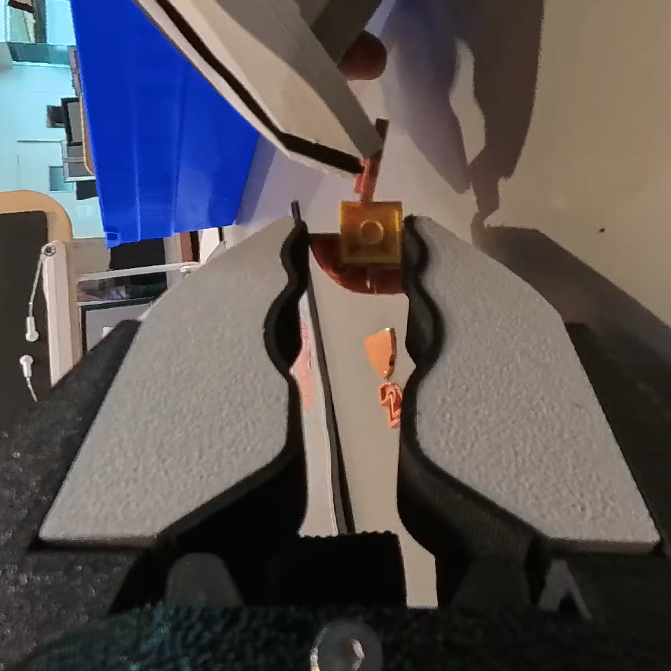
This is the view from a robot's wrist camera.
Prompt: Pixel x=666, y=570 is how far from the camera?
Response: Approximately 62 mm.

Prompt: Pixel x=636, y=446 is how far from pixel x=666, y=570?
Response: Approximately 16 mm.

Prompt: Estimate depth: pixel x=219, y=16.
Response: Approximately 108 mm.

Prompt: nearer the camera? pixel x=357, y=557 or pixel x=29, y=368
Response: Pixel x=357, y=557.

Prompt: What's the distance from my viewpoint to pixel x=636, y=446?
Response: Approximately 74 mm.

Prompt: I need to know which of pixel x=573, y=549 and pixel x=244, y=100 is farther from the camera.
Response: Pixel x=244, y=100.

